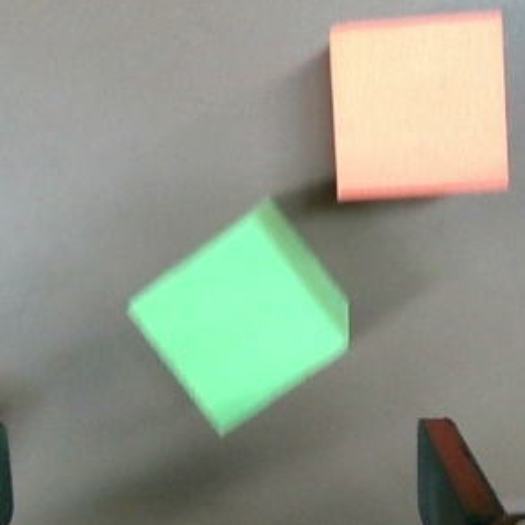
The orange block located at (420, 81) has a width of 0.057 m.
